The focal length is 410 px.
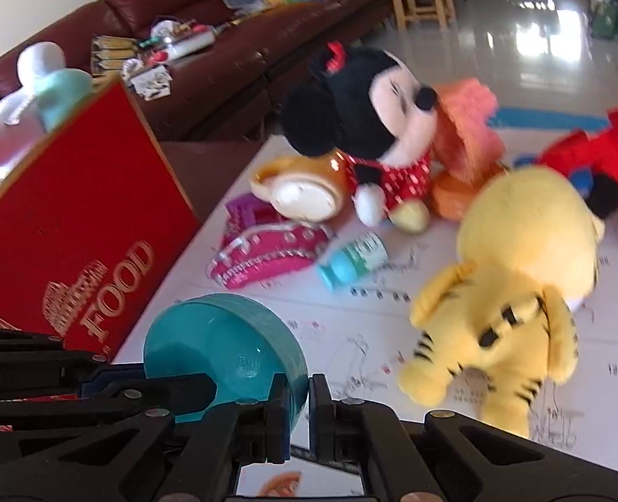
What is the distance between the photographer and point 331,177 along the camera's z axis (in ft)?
1.279

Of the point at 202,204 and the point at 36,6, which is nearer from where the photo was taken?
the point at 202,204

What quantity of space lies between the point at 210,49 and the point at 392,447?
1.708m

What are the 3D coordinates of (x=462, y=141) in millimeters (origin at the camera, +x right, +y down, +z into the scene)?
(139, -101, 349)

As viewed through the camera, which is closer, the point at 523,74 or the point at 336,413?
the point at 336,413

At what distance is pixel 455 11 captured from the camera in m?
2.520

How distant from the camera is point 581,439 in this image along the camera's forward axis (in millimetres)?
210

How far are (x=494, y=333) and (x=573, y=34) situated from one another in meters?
2.714

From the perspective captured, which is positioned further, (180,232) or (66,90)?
(180,232)

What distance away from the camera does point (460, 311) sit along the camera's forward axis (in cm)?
25.1

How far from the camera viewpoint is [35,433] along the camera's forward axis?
9.6 cm

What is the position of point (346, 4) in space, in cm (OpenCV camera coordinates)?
(19.8, -129.5, 188.0)

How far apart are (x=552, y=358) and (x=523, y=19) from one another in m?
2.965

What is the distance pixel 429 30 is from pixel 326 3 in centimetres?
87.3

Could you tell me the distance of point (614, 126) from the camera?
259 mm

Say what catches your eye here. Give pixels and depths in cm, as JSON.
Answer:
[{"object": "yellow tiger plush", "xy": [511, 280], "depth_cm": 24.6}, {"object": "bowl", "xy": [230, 347], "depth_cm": 13.7}]

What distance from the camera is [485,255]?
10.54 inches

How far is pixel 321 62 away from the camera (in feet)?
1.038
